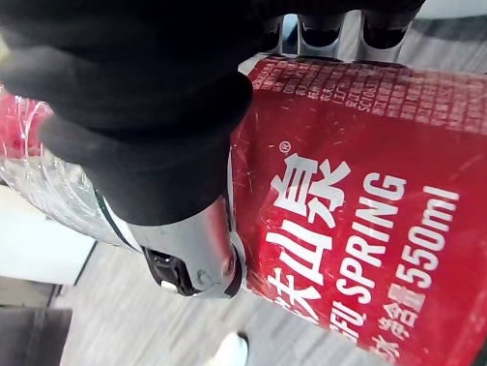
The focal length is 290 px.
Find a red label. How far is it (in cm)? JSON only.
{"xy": [386, 179], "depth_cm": 7.2}
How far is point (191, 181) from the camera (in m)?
0.06
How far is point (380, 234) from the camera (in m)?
0.07
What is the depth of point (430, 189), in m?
0.07
